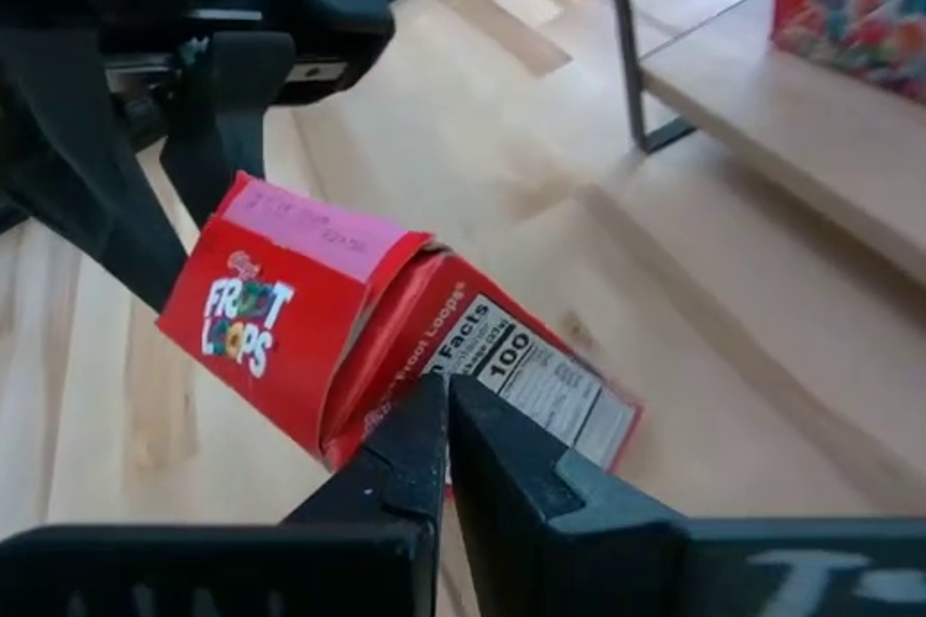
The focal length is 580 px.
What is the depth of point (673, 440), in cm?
18.8
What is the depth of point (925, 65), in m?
0.168
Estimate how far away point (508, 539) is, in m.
0.069
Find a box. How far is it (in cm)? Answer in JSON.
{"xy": [328, 306], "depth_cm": 11.0}
